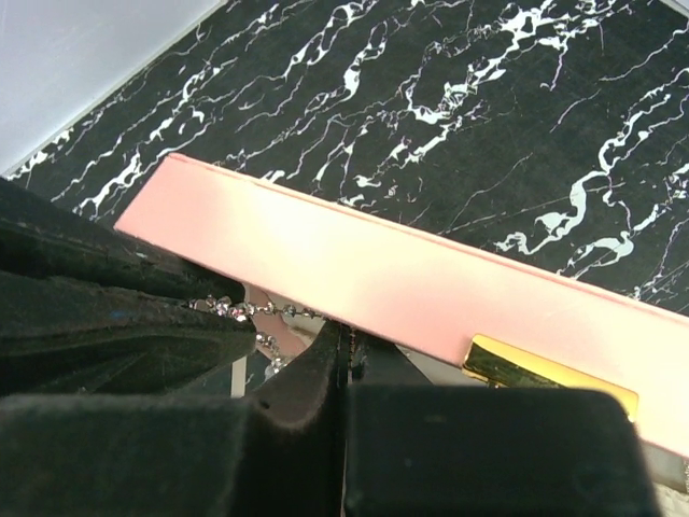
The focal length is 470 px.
Distance of the surface at (42, 264) from the lens? In millimeters, please.

89

Distance of the surface at (212, 120) from the lens? In millimeters, please.

452

Distance of the surface at (319, 187) from the lens? In millimeters, please.

399

Distance of the surface at (104, 145) from the lens? In millimeters, please.

479

Distance of the surface at (6, 358) from the lens? In millimeters, please.

75

Distance of the surface at (148, 363) from the lens? In millimeters, please.

108

